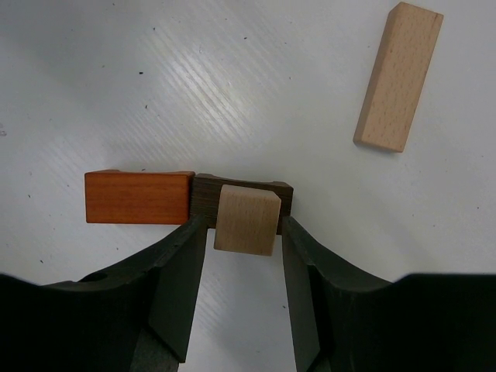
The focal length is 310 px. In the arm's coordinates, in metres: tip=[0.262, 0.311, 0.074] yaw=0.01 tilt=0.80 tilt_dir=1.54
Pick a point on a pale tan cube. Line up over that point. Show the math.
Pale tan cube: pixel (249, 211)
Going straight down, the gripper lands at: (242, 222)
Offset right in the picture ~ 0.003 m
Offset up in the picture ~ 0.006 m
Picture right, in the arm's axes = (cos(yaw), sin(yaw)) = (cos(0.01), sin(0.01)) = (1.000, 0.010)
Picture up, in the arm's axes = (-sin(yaw), cos(yaw)) = (-0.010, 1.000)
Move = offset right * picture right + offset up * picture up = 0.003 * (1.000, 0.010) + 0.006 * (-0.010, 1.000) = (0.003, 0.006) m
New position = tip + move = (0.262, 0.311) + (0.003, 0.006) = (0.265, 0.317) m
Length of the move = sqrt(0.003**2 + 0.006**2) = 0.007 m
Lined up before the move (within 0.02 m)? 0.007 < 0.02, so yes
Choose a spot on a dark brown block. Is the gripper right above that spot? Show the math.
Dark brown block: pixel (207, 185)
Going straight down, the gripper lands at: (242, 222)
Offset right in the picture ~ -0.021 m
Offset up in the picture ~ 0.016 m
Picture right, in the arm's axes = (cos(yaw), sin(yaw)) = (cos(0.01), sin(0.01)) = (1.000, 0.010)
Picture up, in the arm's axes = (-sin(yaw), cos(yaw)) = (-0.010, 1.000)
Move = offset right * picture right + offset up * picture up = -0.021 * (1.000, 0.010) + 0.016 * (-0.010, 1.000) = (-0.021, 0.016) m
New position = tip + move = (0.262, 0.311) + (-0.021, 0.016) = (0.241, 0.327) m
Length of the move = sqrt((-0.021)**2 + 0.016**2) = 0.026 m
Lined up (within 0.02 m)? 0.026 >= 0.02, so no
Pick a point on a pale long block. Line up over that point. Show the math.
Pale long block: pixel (412, 29)
Going straight down, the gripper lands at: (242, 222)
Offset right in the picture ~ 0.105 m
Offset up in the picture ~ 0.113 m
Picture right, in the arm's axes = (cos(yaw), sin(yaw)) = (cos(0.01), sin(0.01)) = (1.000, 0.010)
Picture up, in the arm's axes = (-sin(yaw), cos(yaw)) = (-0.010, 1.000)
Move = offset right * picture right + offset up * picture up = 0.105 * (1.000, 0.010) + 0.113 * (-0.010, 1.000) = (0.104, 0.114) m
New position = tip + move = (0.262, 0.311) + (0.104, 0.114) = (0.366, 0.425) m
Length of the move = sqrt(0.104**2 + 0.114**2) = 0.154 m
Lined up before the move (within 0.02 m)? 0.154 >= 0.02, so no
